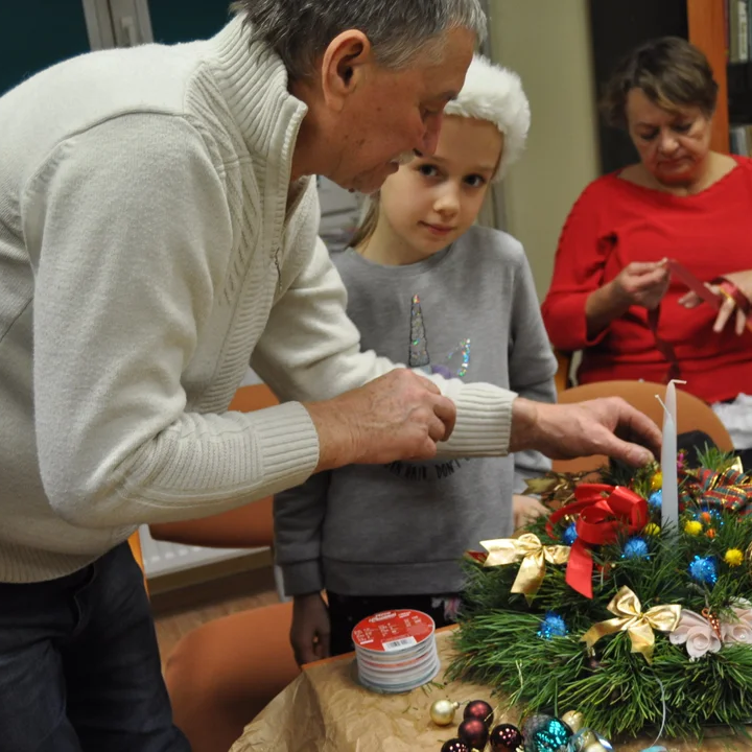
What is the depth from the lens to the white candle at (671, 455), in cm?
98.3
